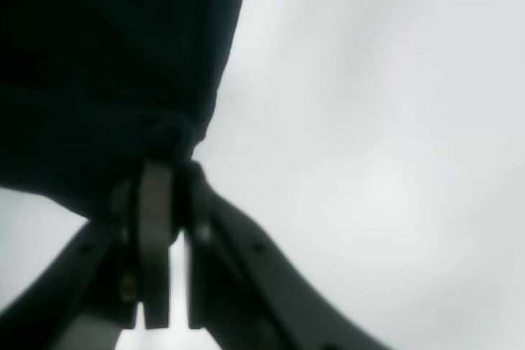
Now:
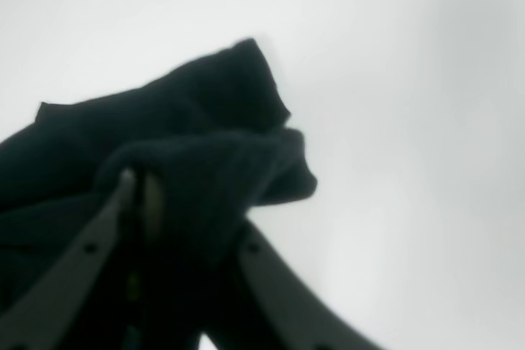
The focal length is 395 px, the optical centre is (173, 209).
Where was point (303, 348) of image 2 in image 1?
on the gripper
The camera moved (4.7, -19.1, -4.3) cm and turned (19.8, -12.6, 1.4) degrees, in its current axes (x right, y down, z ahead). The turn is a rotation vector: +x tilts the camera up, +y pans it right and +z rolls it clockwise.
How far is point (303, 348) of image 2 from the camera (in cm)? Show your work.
In image 1: it moves with the camera, so can't triangulate
Depth: about 5.8 cm
